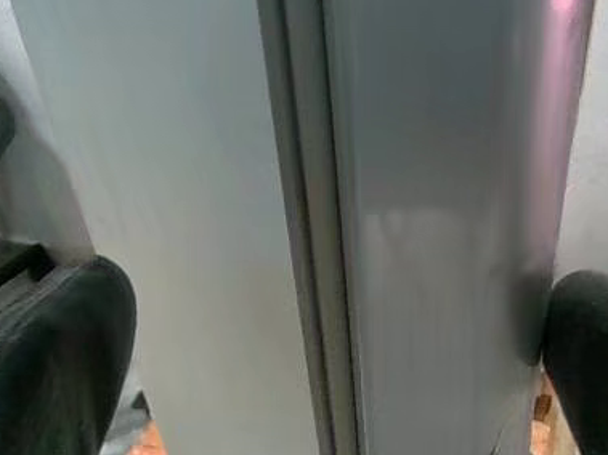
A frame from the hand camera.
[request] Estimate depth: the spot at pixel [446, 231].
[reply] 83 millimeters
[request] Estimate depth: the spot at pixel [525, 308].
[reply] 93 millimeters
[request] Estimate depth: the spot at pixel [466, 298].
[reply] 88 millimeters
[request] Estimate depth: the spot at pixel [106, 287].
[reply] 91 millimeters
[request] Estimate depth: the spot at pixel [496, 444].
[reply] 104 millimeters
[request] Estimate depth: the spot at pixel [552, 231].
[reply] 91 millimeters
